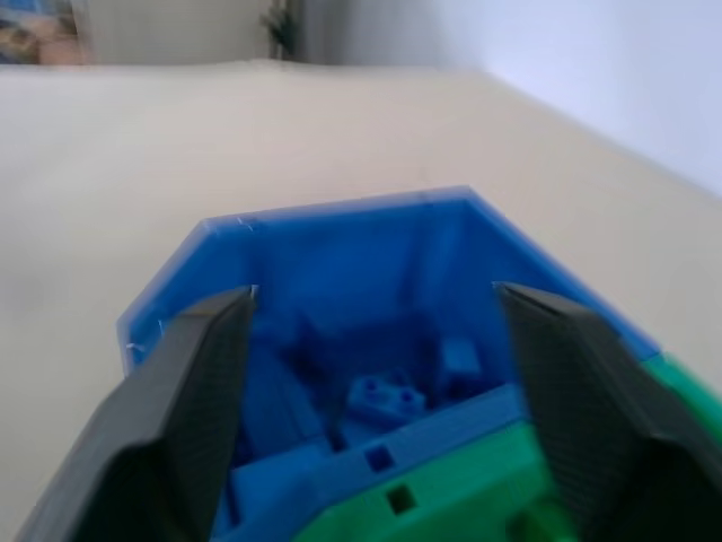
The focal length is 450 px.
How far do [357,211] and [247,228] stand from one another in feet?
0.167

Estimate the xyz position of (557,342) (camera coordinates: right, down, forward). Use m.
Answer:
(0.034, 0.012, 0.074)

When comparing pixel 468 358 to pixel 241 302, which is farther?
pixel 468 358

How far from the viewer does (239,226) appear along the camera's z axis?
181mm

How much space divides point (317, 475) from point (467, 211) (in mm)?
153

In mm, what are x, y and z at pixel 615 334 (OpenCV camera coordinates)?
(43, 11, 72)

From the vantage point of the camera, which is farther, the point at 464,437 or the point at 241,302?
the point at 464,437

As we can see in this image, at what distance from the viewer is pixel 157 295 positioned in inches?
6.87

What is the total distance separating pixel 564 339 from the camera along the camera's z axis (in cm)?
7.2

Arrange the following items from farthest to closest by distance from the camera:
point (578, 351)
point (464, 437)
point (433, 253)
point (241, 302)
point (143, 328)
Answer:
point (433, 253) → point (143, 328) → point (464, 437) → point (241, 302) → point (578, 351)

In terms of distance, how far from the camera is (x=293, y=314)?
0.693 ft

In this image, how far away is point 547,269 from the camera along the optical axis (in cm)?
18.3

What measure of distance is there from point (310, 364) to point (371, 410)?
36 mm

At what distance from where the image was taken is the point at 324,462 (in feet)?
0.367

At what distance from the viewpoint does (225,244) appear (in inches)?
7.02

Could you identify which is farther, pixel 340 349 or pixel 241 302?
pixel 340 349

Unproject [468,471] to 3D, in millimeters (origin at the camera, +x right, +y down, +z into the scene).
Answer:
(30, 53, 117)

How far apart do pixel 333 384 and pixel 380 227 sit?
0.253ft

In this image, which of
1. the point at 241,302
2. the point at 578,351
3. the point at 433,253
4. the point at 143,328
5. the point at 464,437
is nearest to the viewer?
the point at 578,351

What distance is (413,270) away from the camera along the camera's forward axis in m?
0.234

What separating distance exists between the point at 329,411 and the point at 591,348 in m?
0.149

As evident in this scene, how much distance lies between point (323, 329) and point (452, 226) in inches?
3.31

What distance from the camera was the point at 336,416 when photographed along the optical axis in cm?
20.0
